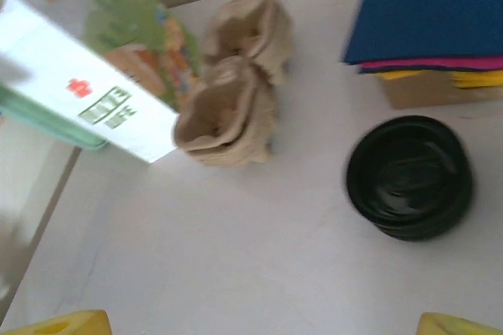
I'd like to know the width of the lid. Use centimeters. 8.5 centimeters.
